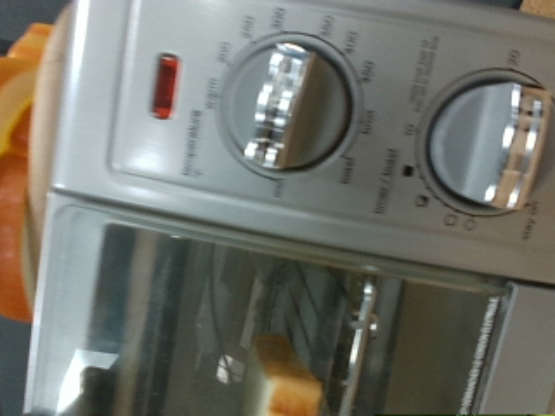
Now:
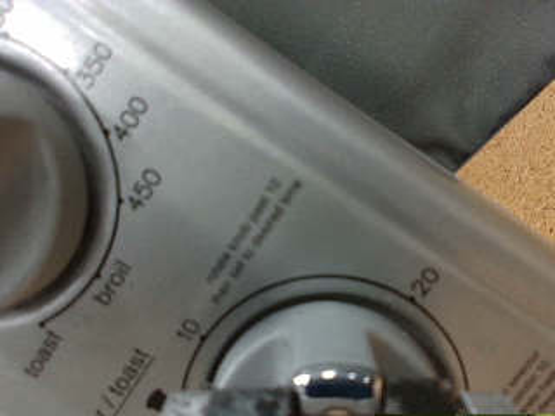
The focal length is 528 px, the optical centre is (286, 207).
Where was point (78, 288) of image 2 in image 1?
[353, 130]
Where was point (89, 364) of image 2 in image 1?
[369, 166]
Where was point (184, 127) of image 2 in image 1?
[375, 34]
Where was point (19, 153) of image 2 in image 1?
[318, 70]
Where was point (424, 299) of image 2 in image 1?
[516, 66]
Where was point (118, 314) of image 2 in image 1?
[375, 136]
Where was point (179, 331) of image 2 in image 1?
[405, 132]
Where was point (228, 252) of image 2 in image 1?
[415, 84]
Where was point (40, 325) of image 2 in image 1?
[341, 156]
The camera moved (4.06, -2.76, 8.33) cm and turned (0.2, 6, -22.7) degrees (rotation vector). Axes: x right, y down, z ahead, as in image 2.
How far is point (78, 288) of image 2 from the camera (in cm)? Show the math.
In image 1: (353, 130)
Lens distortion: small
Corrected for the turn = (353, 130) rotated by (-0.2, -6, 22.7) degrees = (323, 153)
Shift in x = 323 - 78 = 245 px
Pixels from centre = 323 - 286 = 37 px
Depth = (focal length × move right - pixels from centre × move ahead) / shift = (528 × 4.06 - 37 × 8.33) / 245 = (2143.68 - 308.21) / 245 = 1835.47 / 245 = 7.5 cm
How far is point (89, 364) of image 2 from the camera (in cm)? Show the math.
In image 1: (369, 166)
Lens distortion: small
Corrected for the turn = (369, 166) rotated by (-0.2, -6, 22.7) degrees = (323, 192)
Shift in x = 323 - 89 = 234 px
Pixels from centre = 323 - 286 = 37 px
Depth = (focal length × move right - pixels from centre × move ahead) / shift = (528 × 4.06 - 37 × 8.33) / 234 = (2143.68 - 308.21) / 234 = 1835.47 / 234 = 7.8 cm
